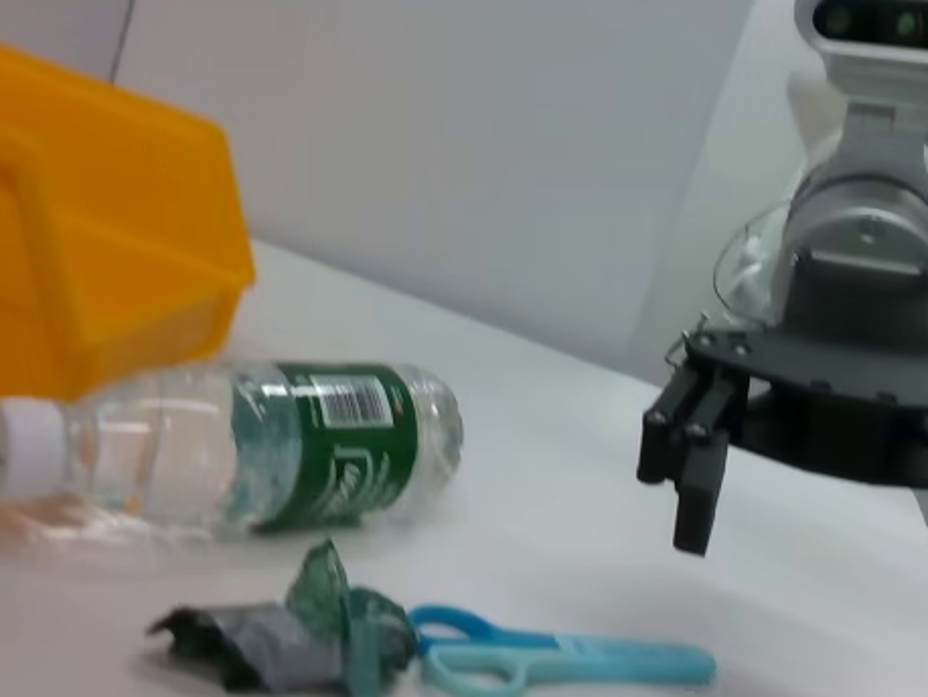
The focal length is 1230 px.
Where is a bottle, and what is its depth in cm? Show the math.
Location: (232, 452)
Opposite edges: (219, 361), (219, 535)
Size in pixels = 535 − 361 = 174 px
Real size ≈ 6.1 cm
Depth = focal length × real size / size in pixels = 1230 × 6.1 / 174 = 43.1 cm
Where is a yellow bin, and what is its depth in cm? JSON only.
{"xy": [51, 236], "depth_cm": 41.1}
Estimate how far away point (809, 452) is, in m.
0.391
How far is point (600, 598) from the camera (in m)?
0.496
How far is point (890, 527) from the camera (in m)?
0.693
